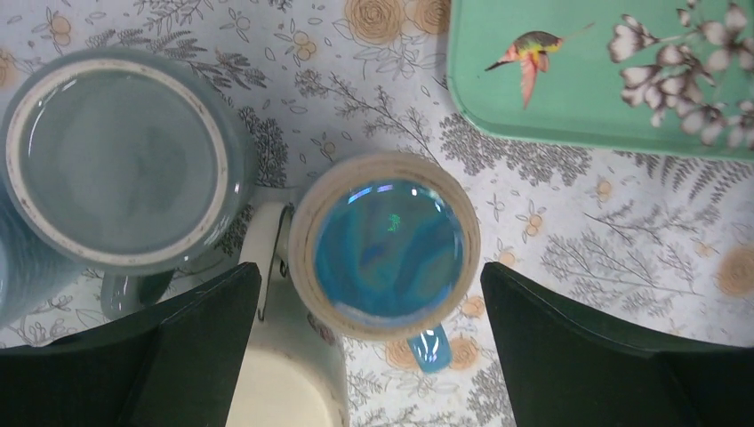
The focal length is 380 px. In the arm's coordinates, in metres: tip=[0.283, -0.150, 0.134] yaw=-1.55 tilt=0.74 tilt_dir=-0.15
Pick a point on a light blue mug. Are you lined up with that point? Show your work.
Light blue mug: pixel (386, 240)
Spot straight below the gripper: (369, 258)
Offset right in the image ≈ 0.007 m
Offset up in the image ≈ 0.008 m
Image right, in the arm's axes = (cos(yaw), sin(yaw)) = (cos(-1.55), sin(-1.55)) = (0.021, -1.000)
Image up, in the arm's axes = (-sin(yaw), cos(yaw)) = (1.000, 0.021)
Move = offset right × image right + offset up × image up = 0.007 × (0.021, -1.000) + 0.008 × (1.000, 0.021) = (0.008, -0.007) m
Goal = tip + move = (0.283, -0.150) + (0.008, -0.007) = (0.291, -0.157) m
Length of the move = √(0.008² + (-0.007)²) = 0.011 m
Lined up (within 0.02 m)? 0.011 < 0.02, so yes
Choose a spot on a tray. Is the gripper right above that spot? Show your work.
Tray: pixel (577, 113)
Spot straight below the gripper: (369, 258)
Offset right in the image ≈ 0.167 m
Offset up in the image ≈ 0.076 m
Image right, in the arm's axes = (cos(yaw), sin(yaw)) = (cos(-1.55), sin(-1.55)) = (0.021, -1.000)
Image up, in the arm's axes = (-sin(yaw), cos(yaw)) = (1.000, 0.021)
Move = offset right × image right + offset up × image up = 0.167 × (0.021, -1.000) + 0.076 × (1.000, 0.021) = (0.080, -0.165) m
Goal = tip + move = (0.283, -0.150) + (0.080, -0.165) = (0.363, -0.315) m
Length of the move = √(0.080² + (-0.165)²) = 0.183 m
Lined up (within 0.02 m)? 0.183 ≥ 0.02, so no
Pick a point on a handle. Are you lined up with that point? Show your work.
Handle: pixel (428, 344)
Spot straight below the gripper: (369, 258)
Offset right in the image ≈ 0.032 m
Offset up in the image ≈ -0.051 m
Image right, in the arm's axes = (cos(yaw), sin(yaw)) = (cos(-1.55), sin(-1.55)) = (0.021, -1.000)
Image up, in the arm's axes = (-sin(yaw), cos(yaw)) = (1.000, 0.021)
Move = offset right × image right + offset up × image up = 0.032 × (0.021, -1.000) + (-0.051) × (1.000, 0.021) = (-0.050, -0.033) m
Goal = tip + move = (0.283, -0.150) + (-0.050, -0.033) = (0.233, -0.183) m
Length of the move = √((-0.050)² + (-0.033)²) = 0.060 m
Lined up (within 0.02 m)? 0.060 ≥ 0.02, so no
